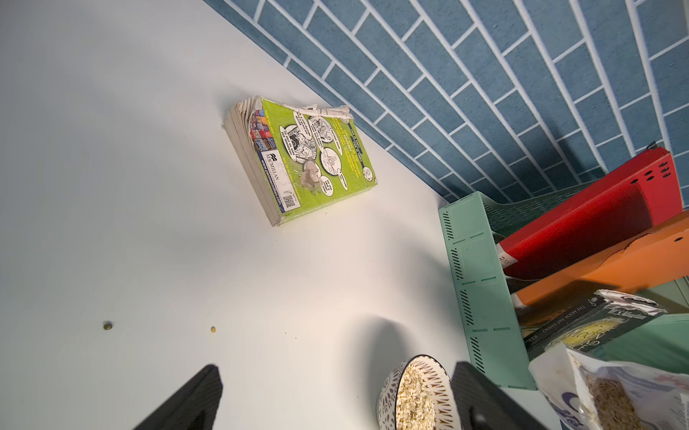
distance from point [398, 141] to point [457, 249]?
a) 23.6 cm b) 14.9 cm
a
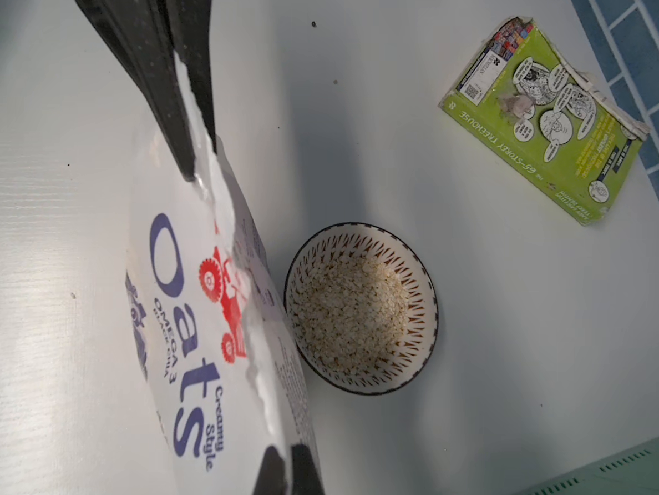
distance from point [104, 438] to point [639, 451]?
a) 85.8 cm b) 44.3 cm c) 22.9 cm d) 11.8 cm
b
